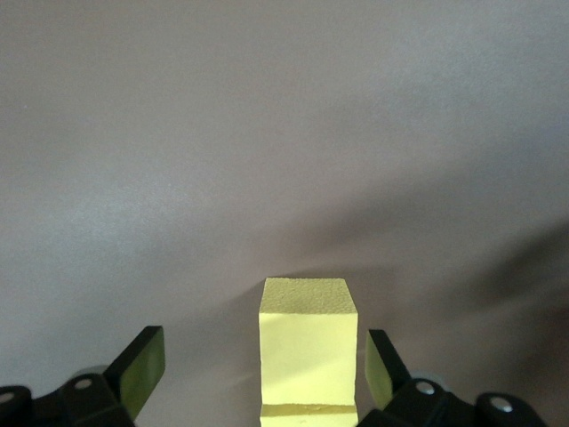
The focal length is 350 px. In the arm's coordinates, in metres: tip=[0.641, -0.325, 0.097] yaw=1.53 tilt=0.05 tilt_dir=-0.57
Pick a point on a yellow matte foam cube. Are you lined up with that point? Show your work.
Yellow matte foam cube: at (307, 315)
Going straight down, the gripper lands at: (272, 307)
Offset right in the image ~ 0.021 m
Offset up in the image ~ -0.003 m
Image right, in the arm's axes = (cos(yaw), sin(yaw)) = (cos(1.53), sin(1.53)) = (0.041, 0.999)
Image up, in the arm's axes = (-sin(yaw), cos(yaw)) = (-0.999, 0.041)
Move = offset right * image right + offset up * image up = 0.021 * (0.041, 0.999) + (-0.003) * (-0.999, 0.041) = (0.004, 0.021) m
Target = tip + move = (0.641, -0.325) + (0.004, 0.021) = (0.645, -0.304) m
Distance to move = sqrt(0.004**2 + 0.021**2) = 0.021 m
Lined up (within 0.02 m)? 0.021 >= 0.02, so no
